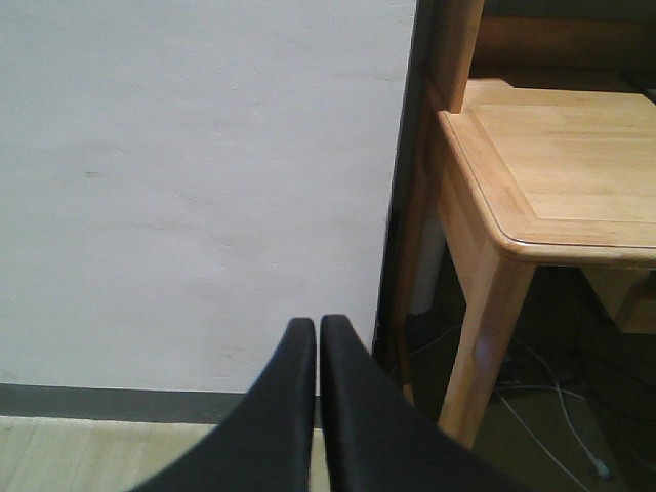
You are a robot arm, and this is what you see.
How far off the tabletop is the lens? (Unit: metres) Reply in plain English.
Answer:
The camera is 0.280 m above the tabletop.
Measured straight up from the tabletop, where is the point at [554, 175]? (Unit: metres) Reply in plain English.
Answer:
Relative to the tabletop, the height of the point at [554, 175] is 0.000 m.
